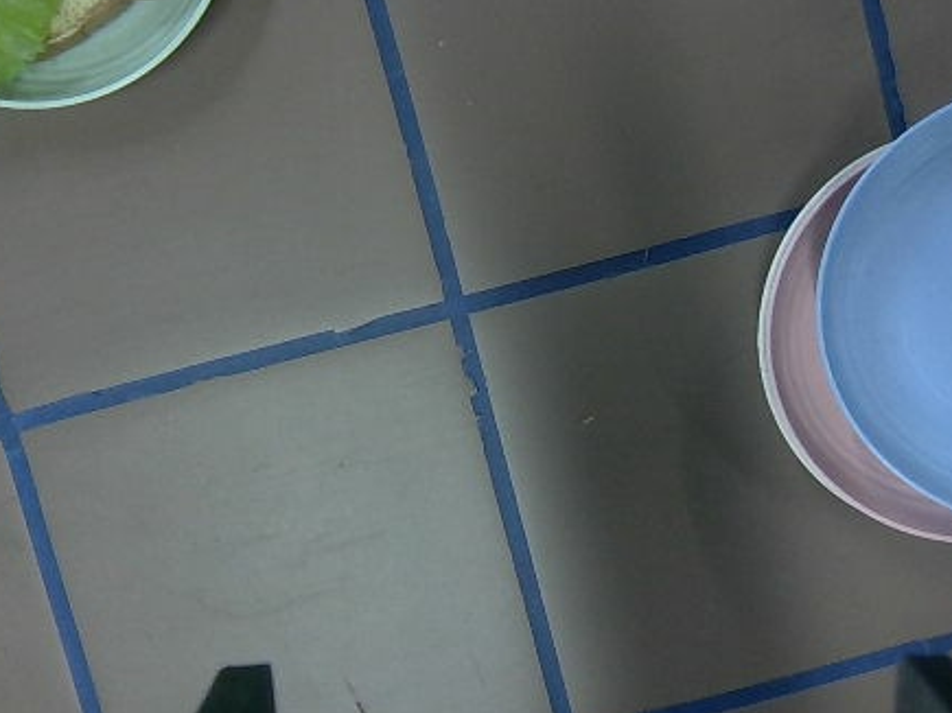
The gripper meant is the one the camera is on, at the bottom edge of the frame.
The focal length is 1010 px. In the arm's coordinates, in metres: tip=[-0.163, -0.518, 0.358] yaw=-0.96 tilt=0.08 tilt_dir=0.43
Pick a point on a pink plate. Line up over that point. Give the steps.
Pink plate: at (813, 423)
Going straight down, the gripper lands at: (521, 404)
Gap right in the picture ≈ 0.147 m
Gap up in the picture ≈ -0.011 m
Picture right, in the arm's axes = (cos(yaw), sin(yaw)) = (cos(-0.96), sin(-0.96)) = (0.574, -0.819)
Picture up, in the arm's axes = (-sin(yaw), cos(yaw)) = (0.819, 0.574)
Move = gap right × picture right + gap up × picture up = 0.147 × (0.574, -0.819) + (-0.011) × (0.819, 0.574) = (0.075, -0.127) m
Goal = tip + move = (-0.163, -0.518) + (0.075, -0.127) = (-0.088, -0.645) m
Distance to move = √(0.075² + (-0.127)²) = 0.147 m
Lined up to begin with (within 0.02 m)? 0.147 ≥ 0.02, so no
